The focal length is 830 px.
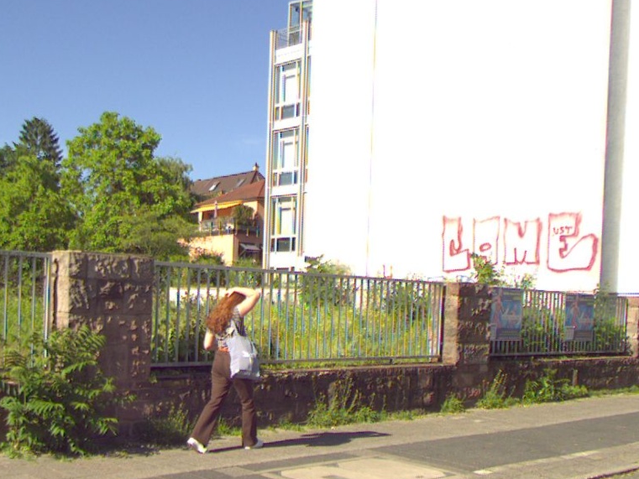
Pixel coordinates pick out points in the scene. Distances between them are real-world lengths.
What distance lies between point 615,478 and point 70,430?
16.7 ft

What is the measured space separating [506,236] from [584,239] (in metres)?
2.68

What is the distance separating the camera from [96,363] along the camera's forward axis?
7709mm

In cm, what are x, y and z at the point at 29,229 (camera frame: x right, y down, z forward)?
(-2125, -84, 5918)

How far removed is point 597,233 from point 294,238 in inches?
864

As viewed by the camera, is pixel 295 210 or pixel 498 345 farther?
pixel 295 210

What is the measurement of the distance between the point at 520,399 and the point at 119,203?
44853 millimetres

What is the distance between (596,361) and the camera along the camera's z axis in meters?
16.2

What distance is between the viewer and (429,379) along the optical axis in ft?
39.5

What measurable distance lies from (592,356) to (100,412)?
10902 mm

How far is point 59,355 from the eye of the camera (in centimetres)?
743

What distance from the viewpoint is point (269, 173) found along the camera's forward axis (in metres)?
48.1

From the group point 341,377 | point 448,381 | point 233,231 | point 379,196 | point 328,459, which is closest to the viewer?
point 328,459

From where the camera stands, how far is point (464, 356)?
12.7 metres

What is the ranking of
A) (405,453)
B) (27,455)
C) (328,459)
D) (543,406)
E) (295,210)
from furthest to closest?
(295,210), (543,406), (405,453), (328,459), (27,455)

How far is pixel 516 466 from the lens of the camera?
8062 mm

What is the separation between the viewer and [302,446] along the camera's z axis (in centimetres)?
831

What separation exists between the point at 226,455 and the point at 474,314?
6415 mm

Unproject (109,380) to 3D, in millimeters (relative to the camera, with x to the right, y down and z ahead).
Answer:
(-1924, 1238, 7420)

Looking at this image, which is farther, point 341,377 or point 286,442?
point 341,377

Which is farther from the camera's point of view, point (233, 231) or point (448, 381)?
point (233, 231)

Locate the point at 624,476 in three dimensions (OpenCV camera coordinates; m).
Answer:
(2.89, 2.21, 8.45)

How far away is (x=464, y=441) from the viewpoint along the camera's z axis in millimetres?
9280
